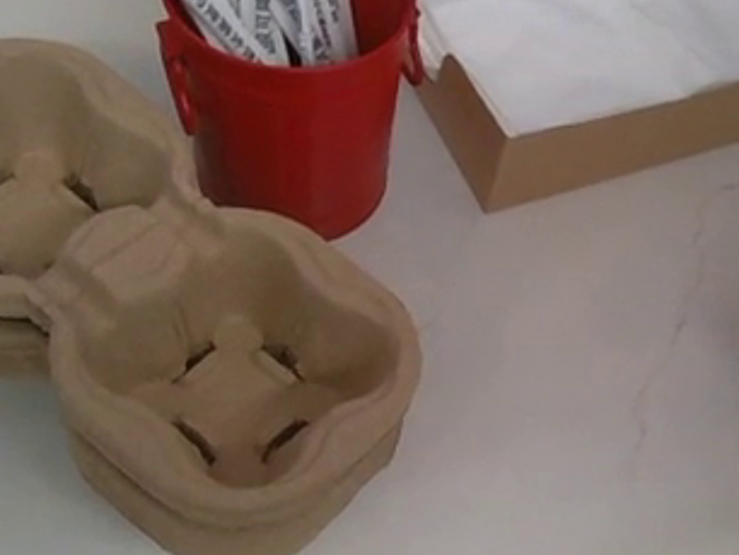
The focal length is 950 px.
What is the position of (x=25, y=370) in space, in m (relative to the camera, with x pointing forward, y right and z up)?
(0.362, -0.122, -0.034)

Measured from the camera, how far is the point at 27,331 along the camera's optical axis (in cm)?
34.0

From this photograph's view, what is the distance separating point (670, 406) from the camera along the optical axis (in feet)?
1.391

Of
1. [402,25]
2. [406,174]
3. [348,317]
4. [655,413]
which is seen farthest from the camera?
[406,174]

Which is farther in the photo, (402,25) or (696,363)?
(696,363)

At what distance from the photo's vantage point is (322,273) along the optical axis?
34.8 centimetres

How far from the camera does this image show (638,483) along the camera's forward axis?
40.2 centimetres

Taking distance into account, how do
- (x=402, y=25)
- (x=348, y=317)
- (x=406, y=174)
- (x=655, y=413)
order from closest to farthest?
(x=348, y=317), (x=402, y=25), (x=655, y=413), (x=406, y=174)

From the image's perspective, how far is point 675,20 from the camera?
1.642 ft

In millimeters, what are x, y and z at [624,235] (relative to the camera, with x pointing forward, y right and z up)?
(476, 130, 22)

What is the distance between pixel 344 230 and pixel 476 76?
0.323ft

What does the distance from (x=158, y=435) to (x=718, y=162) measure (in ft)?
1.141

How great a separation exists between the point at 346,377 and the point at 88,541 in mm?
121

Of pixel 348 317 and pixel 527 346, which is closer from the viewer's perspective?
pixel 348 317

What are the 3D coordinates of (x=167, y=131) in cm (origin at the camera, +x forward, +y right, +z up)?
(37.2, -7.3, 5.4)

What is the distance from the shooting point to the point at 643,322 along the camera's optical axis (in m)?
0.448

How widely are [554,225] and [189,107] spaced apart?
185mm

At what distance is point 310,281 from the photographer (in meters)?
0.347

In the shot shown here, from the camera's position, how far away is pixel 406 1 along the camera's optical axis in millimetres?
402

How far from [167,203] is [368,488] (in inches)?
5.46

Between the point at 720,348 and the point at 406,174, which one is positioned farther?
the point at 406,174

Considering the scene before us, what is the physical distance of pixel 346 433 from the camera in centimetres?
31.1

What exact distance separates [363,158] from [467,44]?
0.095 m
